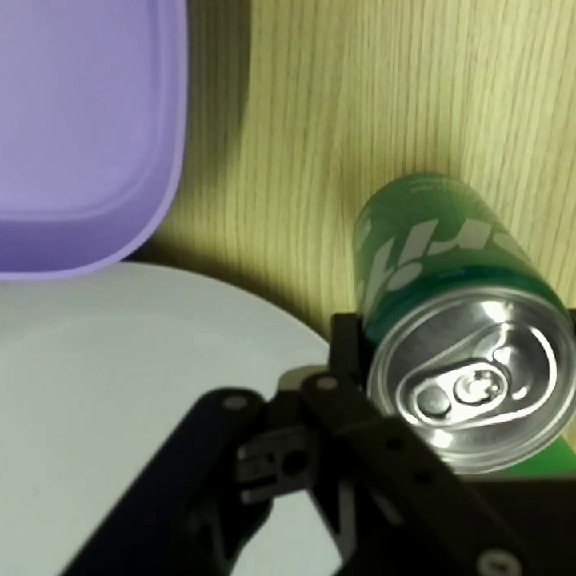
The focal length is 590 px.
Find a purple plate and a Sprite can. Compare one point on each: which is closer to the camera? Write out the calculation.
Purple plate: pixel (12, 101), depth ≈ 23.0 cm
Sprite can: pixel (478, 373), depth ≈ 13.9 cm
Comparison: 13.9 < 23.0
Closer to the camera: Sprite can
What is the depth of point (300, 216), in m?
0.257
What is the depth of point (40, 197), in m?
0.246
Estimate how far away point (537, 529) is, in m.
0.085
